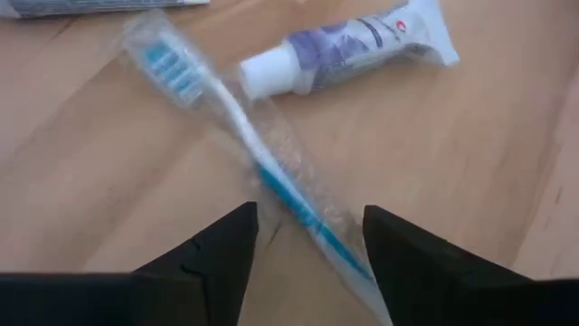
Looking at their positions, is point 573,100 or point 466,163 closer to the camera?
point 466,163

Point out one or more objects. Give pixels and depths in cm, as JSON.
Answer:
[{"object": "blue toothbrush", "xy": [237, 115], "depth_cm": 11.8}, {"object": "white-and-blue toothpaste tube", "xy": [348, 52], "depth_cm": 11.7}]

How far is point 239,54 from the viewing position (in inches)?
5.15

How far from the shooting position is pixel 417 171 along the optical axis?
0.126 metres

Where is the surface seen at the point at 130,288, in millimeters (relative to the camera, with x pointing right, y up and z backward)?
(-19, -15, -35)

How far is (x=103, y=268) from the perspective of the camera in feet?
0.320

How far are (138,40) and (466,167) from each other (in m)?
0.150

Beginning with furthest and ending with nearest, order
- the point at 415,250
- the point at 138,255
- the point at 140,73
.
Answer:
1. the point at 140,73
2. the point at 138,255
3. the point at 415,250

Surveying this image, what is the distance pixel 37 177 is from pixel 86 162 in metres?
0.016

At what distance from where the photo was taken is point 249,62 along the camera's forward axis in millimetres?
112

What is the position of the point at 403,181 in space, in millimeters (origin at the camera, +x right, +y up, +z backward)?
(49, -7, -124)

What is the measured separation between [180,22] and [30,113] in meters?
0.070

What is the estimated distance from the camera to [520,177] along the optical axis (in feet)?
0.437

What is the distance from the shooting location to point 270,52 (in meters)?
0.113

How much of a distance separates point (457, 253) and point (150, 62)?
12.2 centimetres

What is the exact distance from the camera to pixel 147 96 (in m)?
0.118

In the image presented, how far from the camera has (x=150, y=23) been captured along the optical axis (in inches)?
4.92
